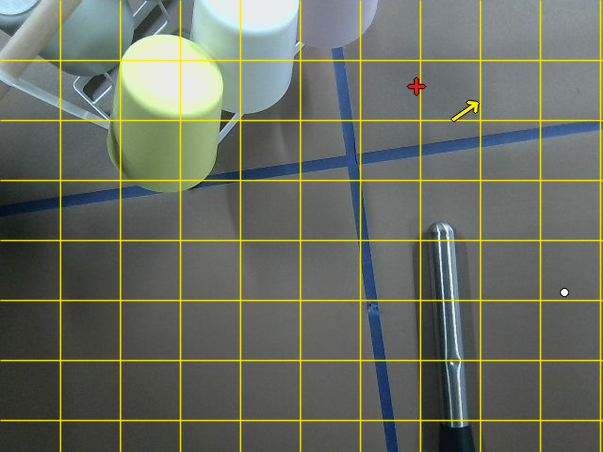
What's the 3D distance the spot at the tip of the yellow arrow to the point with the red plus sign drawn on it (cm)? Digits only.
5.4
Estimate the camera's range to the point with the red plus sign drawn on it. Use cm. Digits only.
38.8
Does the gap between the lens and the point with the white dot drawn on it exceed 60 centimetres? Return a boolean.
false
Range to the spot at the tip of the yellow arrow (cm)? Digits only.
38.7
